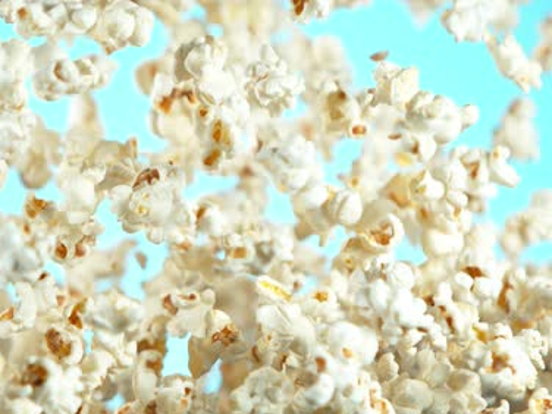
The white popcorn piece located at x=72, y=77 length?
2.8 cm
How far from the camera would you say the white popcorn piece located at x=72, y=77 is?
69.1 cm
